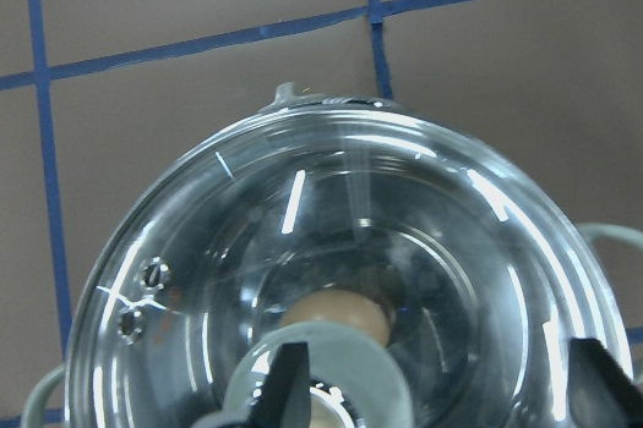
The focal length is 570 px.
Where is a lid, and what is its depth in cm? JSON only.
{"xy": [358, 202], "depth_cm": 30.7}
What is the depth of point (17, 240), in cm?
39.8
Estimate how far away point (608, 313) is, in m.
0.236
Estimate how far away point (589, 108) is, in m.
0.367
